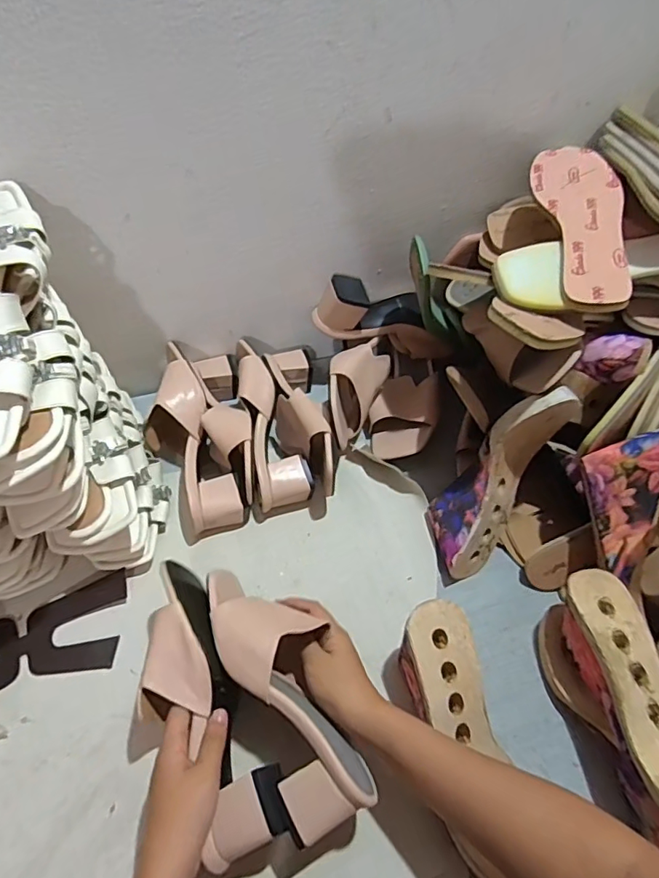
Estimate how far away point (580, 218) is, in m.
0.522
